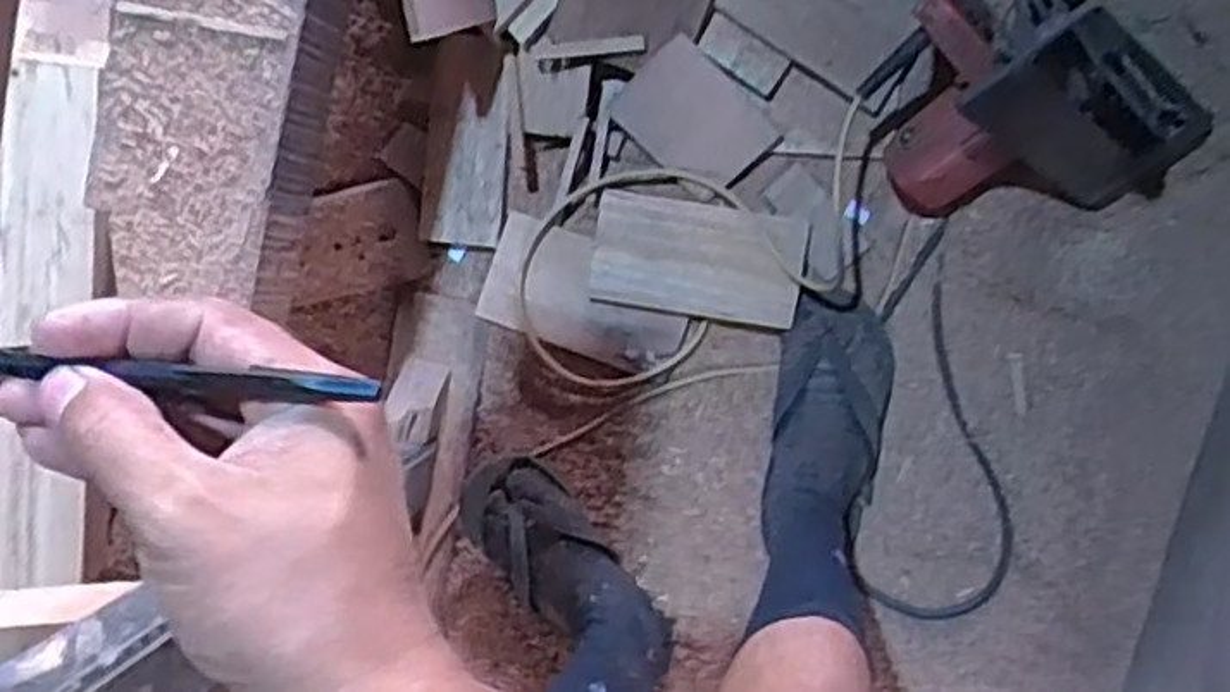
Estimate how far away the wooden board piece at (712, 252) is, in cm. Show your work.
Opposite edges: (594, 238), (802, 271)
Actual size ~ 20.6 cm
Size in pixels = sqrt((802 - 594)**2 + (271 - 238)**2) = 211 px
Focal length ~ 1090 px
Distance from the camera = focal length * actual size / size in pixels = 1090 * 20.6 / 211 = 106.4 cm
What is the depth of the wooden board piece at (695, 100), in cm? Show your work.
Opposite edges: (641, 66), (752, 169)
Actual size ~ 14.3 cm
Size in pixels = sqrt((752 - 641)**2 + (169 - 66)**2) = 151 px
Distance from the camera = focal length * actual size / size in pixels = 1090 * 14.3 / 151 = 103.2 cm
